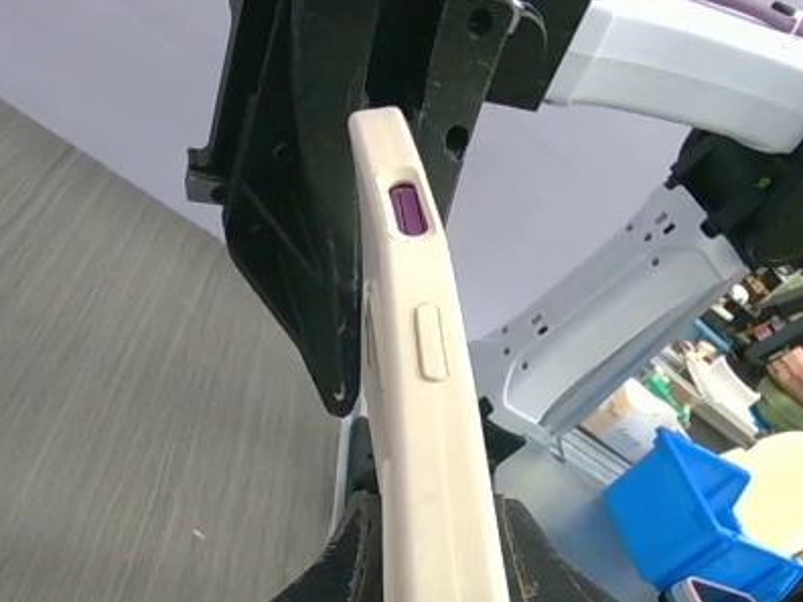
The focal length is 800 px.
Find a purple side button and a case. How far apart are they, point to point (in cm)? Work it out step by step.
Purple side button: pixel (406, 211), depth ~ 13.7 cm
Case: pixel (439, 509), depth ~ 9.4 cm
Offset in the image plane ~ 4.6 cm
Depth offset = 13.7 - 9.4 = 4.3 cm
Distance = sqrt(offset in the image plane**2 + depth offset**2) = sqrt(4.6**2 + 4.3**2) = 6.3 cm
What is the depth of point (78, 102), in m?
0.716
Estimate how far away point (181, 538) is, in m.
0.495
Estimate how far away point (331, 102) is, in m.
0.212
